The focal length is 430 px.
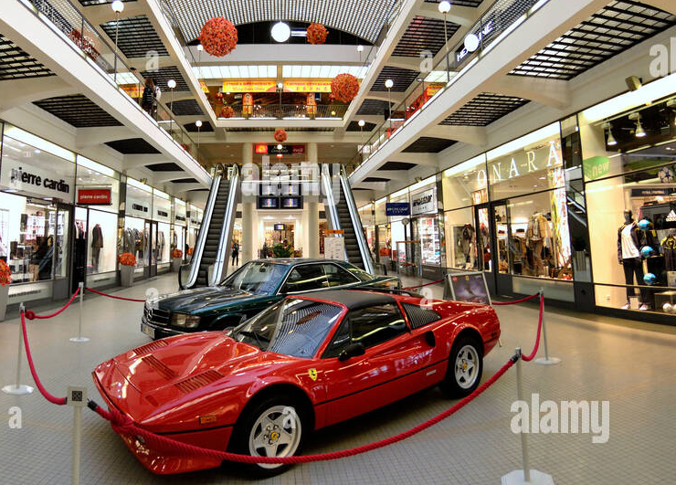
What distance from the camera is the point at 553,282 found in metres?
12.0

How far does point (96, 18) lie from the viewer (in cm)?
1142

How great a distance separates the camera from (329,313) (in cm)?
380

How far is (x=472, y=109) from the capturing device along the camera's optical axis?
1323 cm

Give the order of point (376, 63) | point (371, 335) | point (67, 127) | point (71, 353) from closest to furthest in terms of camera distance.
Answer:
point (371, 335) < point (71, 353) < point (67, 127) < point (376, 63)

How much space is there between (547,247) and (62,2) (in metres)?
13.3

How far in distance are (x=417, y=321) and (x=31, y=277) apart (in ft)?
37.2

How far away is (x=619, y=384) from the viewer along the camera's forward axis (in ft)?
17.4

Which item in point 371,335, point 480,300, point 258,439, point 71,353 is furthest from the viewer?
point 480,300

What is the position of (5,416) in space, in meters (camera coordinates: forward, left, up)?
(3.85, 3.17, -1.64)

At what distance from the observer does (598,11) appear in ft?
24.0

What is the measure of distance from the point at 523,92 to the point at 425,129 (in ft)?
11.2

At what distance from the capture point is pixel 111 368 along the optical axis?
11.6 ft

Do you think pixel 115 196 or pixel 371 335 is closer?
pixel 371 335

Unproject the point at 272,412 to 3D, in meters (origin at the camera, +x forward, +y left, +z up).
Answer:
(3.04, 0.48, -1.17)

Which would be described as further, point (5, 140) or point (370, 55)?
point (370, 55)

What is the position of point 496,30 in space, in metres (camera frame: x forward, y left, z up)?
(9.59, -3.34, 4.60)

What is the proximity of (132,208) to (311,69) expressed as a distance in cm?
1182

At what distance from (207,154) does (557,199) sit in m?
23.4

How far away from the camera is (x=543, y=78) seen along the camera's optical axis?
35.1 ft

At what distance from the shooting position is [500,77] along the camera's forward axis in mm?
9213

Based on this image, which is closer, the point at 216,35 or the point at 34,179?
the point at 216,35

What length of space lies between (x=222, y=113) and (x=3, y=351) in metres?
18.8
